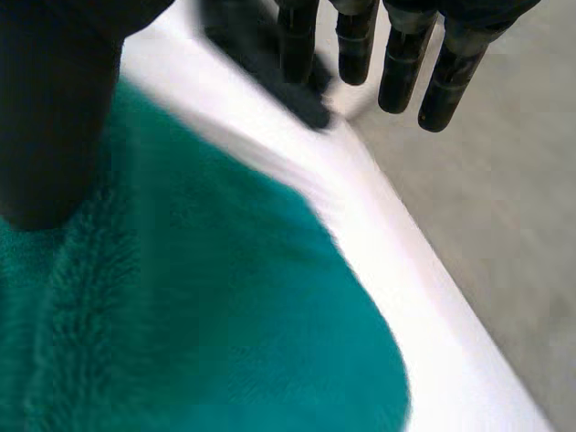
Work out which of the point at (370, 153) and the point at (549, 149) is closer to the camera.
point at (549, 149)
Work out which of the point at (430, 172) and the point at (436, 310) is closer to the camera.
point at (436, 310)
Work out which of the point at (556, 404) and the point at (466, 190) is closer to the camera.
point at (556, 404)
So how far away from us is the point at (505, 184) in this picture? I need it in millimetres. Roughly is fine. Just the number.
635
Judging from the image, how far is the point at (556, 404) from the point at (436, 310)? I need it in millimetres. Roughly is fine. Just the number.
237
